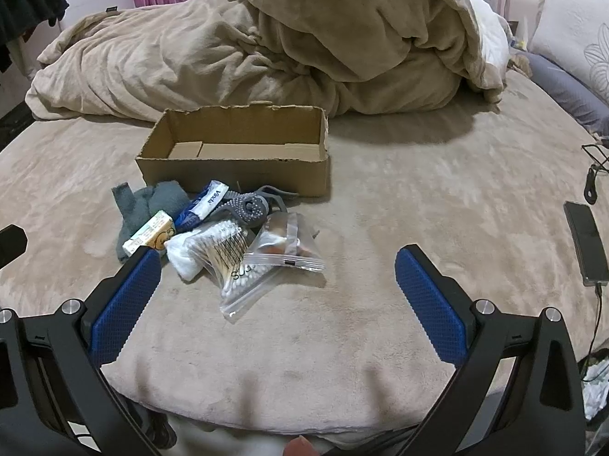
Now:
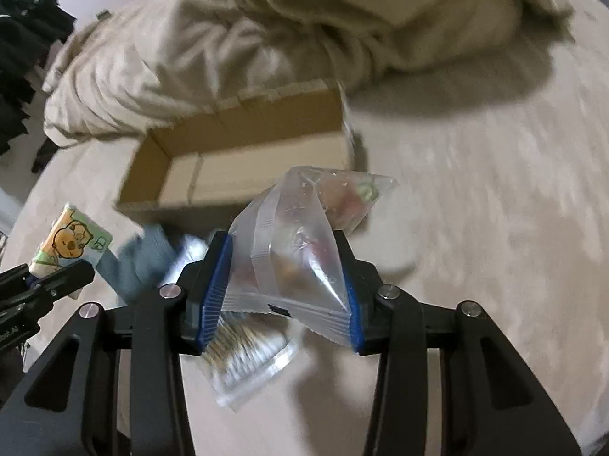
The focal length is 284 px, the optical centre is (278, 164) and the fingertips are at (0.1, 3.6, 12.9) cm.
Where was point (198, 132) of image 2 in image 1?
[207, 122]
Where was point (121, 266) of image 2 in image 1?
[136, 204]
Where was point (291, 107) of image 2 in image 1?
[285, 118]
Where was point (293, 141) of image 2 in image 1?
[278, 144]
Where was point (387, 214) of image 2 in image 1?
[343, 192]
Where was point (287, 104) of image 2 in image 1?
[283, 115]
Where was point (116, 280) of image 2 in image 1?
[129, 214]
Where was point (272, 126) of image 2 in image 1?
[267, 128]
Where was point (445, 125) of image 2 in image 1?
[385, 150]
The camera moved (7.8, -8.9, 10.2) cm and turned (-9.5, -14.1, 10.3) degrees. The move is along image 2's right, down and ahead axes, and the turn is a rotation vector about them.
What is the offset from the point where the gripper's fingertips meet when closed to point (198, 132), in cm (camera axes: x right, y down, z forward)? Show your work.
In image 1: (207, 122)
Lens distortion: small
Without the rotation = (207, 122) rotated by (9.5, 14.1, -10.3) degrees = (266, 82)
Parallax in x = 266 − 198 = 68 px
Pixels from centre = 266 − 278 = -12 px
Depth = (focal length × move right − pixels from centre × move ahead) ÷ parallax = (284 × 7.8 − (-12) × 10.2) ÷ 68 = (2215.2 − (-122.4)) ÷ 68 = 2337.6 ÷ 68 = 34.4 cm
Right of the camera ≈ -10.1 cm
Down from the camera ≈ -4.0 cm
From the fingertips = (right, down, depth) − fingertips = (-10.1, -4.0, 34.4) − (0.1, 3.6, 12.9) = (-10.2, -7.6, 21.5) cm
Is that point where the fingertips would close? no
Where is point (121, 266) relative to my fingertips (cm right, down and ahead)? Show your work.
In image 1: (136, 204)
Lens distortion: too large to triangulate
Depth by eye ≈ 24.9 cm
Right of the camera ≈ -16.4 cm
Down from the camera ≈ 10.6 cm
From the fingertips = (right, down, depth) − fingertips = (-16.4, 10.6, 24.9) − (0.1, 3.6, 12.9) = (-16.5, 7.0, 12.0) cm
Is that point where the fingertips would close? no
